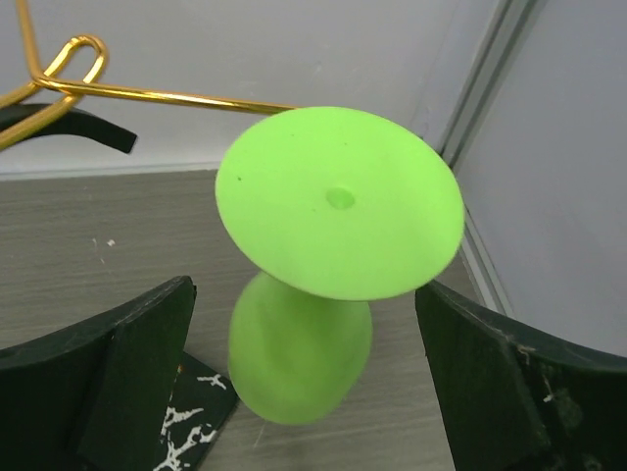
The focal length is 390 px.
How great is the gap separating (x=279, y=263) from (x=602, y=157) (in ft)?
1.16

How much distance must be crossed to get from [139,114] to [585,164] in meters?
0.47

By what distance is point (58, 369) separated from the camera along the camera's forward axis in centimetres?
7.0

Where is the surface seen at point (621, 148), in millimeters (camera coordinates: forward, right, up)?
(308, 253, 74)

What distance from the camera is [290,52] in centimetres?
41.4

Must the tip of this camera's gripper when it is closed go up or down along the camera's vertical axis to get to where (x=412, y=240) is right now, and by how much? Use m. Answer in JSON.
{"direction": "up", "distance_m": 0.018}

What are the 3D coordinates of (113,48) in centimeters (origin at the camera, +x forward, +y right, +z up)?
(38.6, -19.8, 19.4)

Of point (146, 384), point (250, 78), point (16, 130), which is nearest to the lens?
point (146, 384)

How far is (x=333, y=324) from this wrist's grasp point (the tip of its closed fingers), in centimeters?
3.2

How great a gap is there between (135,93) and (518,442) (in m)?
0.16

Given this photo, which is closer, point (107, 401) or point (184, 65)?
point (107, 401)

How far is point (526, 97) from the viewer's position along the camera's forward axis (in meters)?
0.41

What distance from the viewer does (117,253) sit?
417 mm

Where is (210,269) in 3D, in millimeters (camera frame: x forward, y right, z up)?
(412, -105, -31)

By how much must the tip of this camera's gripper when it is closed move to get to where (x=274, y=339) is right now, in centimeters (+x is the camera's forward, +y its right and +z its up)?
(3.0, -1.3, -2.8)

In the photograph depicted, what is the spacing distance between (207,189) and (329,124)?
0.37m

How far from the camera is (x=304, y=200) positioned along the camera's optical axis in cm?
11.3

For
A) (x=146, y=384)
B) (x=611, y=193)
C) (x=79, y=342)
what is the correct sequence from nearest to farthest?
1. (x=79, y=342)
2. (x=146, y=384)
3. (x=611, y=193)

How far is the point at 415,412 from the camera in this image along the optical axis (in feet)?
1.12

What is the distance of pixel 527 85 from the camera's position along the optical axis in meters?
0.41

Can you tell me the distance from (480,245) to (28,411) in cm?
51.9

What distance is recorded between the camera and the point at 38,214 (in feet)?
1.45

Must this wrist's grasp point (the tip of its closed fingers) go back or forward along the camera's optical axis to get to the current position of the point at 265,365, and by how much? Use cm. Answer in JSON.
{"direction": "forward", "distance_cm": 4.2}

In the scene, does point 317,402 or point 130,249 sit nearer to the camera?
point 317,402

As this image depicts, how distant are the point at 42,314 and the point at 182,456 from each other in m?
0.20

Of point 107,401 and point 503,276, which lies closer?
point 107,401

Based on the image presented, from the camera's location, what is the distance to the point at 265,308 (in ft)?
0.59
